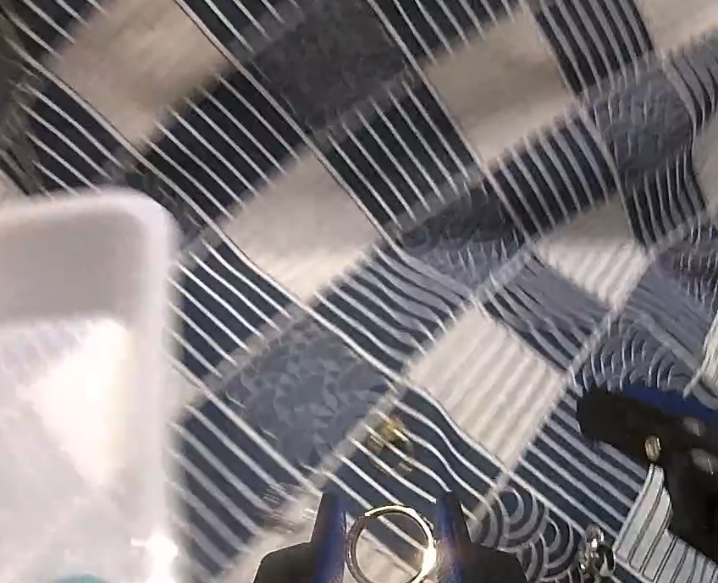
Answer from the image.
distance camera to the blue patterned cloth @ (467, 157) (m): 0.310
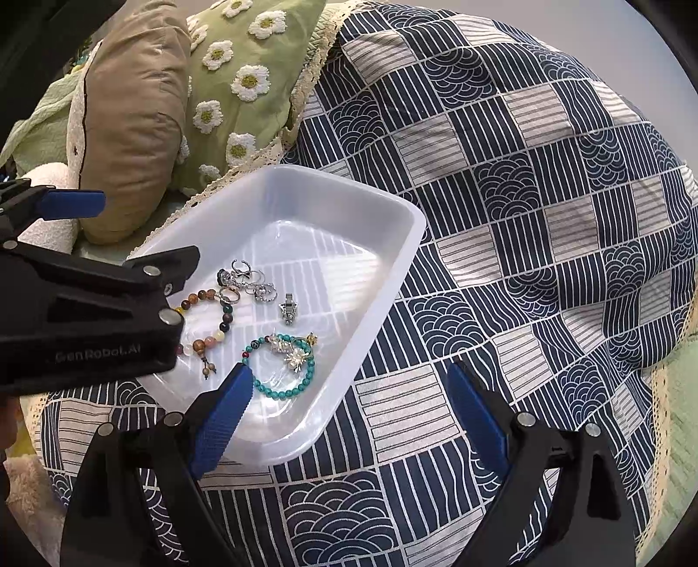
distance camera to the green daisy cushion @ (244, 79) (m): 0.216
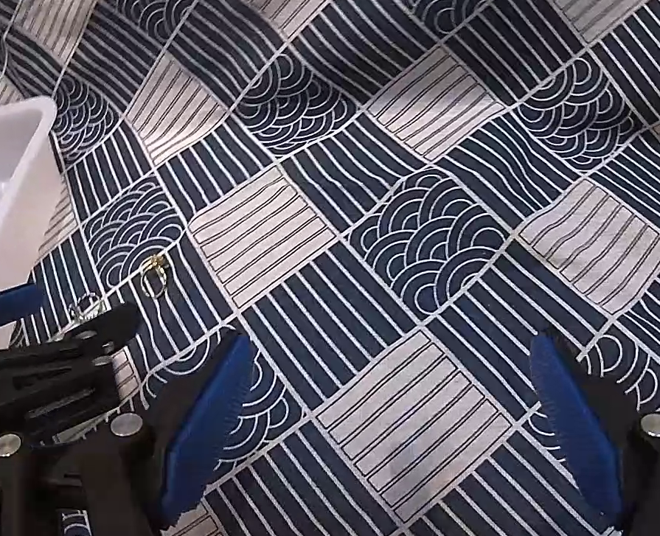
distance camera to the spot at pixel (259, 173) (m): 0.299
